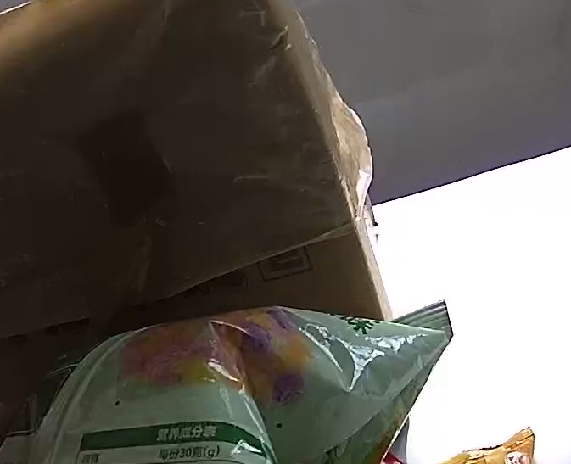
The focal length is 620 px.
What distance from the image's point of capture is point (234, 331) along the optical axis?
0.13 m

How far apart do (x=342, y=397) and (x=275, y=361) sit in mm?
16

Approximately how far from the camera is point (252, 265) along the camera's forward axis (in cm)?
24.4

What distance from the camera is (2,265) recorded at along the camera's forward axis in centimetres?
24.5

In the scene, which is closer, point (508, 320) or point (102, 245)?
point (102, 245)

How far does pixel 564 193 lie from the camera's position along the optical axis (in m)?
0.42

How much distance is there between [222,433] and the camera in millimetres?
102

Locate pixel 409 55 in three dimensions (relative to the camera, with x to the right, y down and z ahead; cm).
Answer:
(31.1, -43.0, 148.7)

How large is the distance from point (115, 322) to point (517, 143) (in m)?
1.53

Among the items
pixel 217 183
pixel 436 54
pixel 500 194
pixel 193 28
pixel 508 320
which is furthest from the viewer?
pixel 436 54

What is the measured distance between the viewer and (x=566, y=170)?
0.45 m

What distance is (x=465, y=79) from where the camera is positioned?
4.974 feet

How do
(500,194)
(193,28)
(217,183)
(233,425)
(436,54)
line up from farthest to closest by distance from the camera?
(436,54), (500,194), (217,183), (193,28), (233,425)

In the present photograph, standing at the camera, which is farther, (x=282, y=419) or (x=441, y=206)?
(x=441, y=206)

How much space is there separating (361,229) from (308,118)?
0.05 m

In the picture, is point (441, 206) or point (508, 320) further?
point (441, 206)

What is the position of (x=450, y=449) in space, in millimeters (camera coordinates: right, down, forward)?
(73, 88, 252)

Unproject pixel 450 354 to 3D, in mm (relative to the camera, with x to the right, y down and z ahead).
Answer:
(85, 58, 309)

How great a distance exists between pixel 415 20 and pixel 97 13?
1382 millimetres

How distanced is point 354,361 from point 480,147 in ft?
5.10

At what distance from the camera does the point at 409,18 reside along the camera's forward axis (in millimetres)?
1451

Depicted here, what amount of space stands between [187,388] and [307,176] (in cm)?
12.7

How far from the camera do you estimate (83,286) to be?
0.24 m
